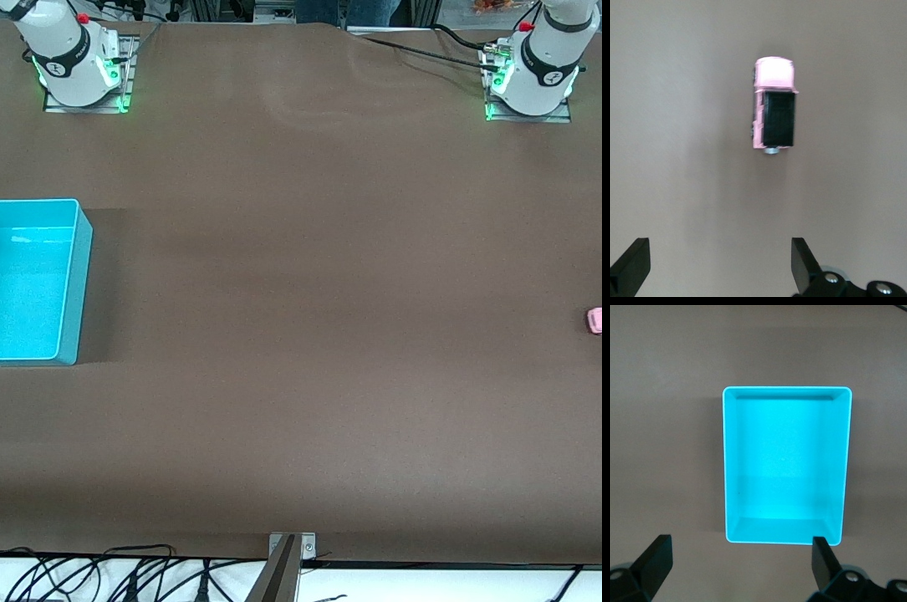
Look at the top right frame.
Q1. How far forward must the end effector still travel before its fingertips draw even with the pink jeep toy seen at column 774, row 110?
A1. 150 millimeters

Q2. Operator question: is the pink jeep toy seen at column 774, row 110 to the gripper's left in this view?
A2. no

